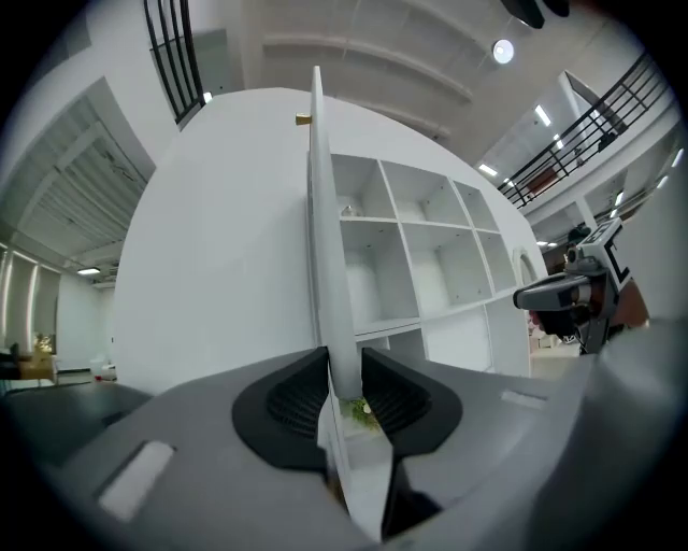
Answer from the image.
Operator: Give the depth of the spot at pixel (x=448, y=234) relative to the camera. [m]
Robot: In this image, the depth of the spot at pixel (x=448, y=234) is roughly 0.620 m.
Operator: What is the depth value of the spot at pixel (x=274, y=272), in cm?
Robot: The spot at pixel (x=274, y=272) is at a depth of 58.3 cm.
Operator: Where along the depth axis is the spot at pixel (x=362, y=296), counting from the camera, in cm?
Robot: The spot at pixel (x=362, y=296) appears at a camera distance of 64.5 cm.
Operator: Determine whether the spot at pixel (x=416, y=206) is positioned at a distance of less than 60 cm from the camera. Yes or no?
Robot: no
